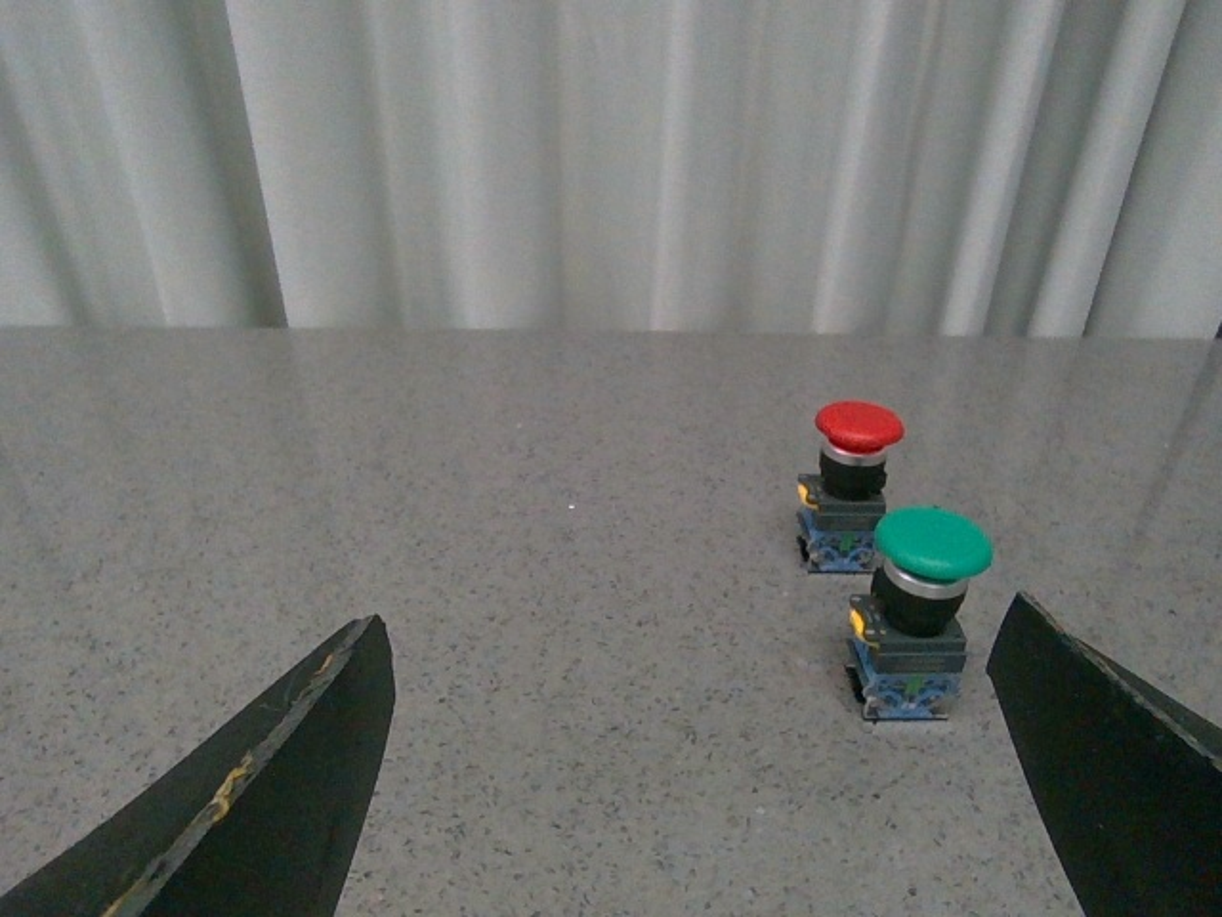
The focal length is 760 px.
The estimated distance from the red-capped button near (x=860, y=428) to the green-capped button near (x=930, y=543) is 3.4 in.
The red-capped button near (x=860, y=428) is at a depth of 13.2 in.
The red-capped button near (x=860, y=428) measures 1.5 in across.
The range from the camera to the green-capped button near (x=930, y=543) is 10.2 in.
